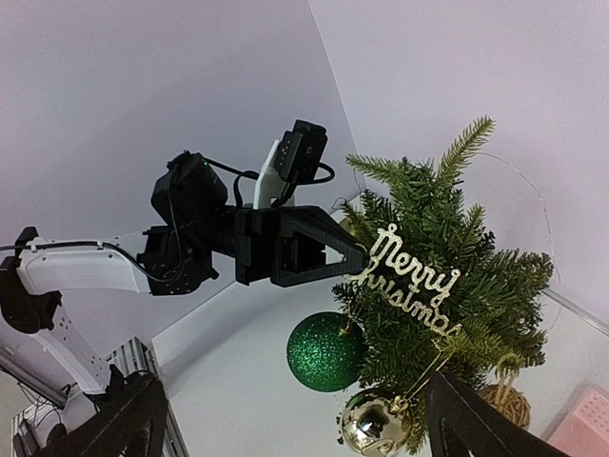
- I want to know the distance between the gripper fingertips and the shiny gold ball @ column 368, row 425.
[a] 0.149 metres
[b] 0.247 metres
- [a]
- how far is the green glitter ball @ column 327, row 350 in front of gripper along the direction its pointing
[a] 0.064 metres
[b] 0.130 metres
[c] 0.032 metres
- [b]
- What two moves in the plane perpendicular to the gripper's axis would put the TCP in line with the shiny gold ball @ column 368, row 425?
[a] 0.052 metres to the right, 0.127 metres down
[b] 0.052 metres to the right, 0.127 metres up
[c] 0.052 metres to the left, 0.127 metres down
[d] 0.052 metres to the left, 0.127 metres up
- [a]
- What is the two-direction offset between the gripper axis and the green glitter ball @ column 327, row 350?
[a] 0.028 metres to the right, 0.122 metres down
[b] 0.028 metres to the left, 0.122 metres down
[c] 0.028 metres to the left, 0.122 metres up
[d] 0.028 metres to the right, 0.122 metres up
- [a]
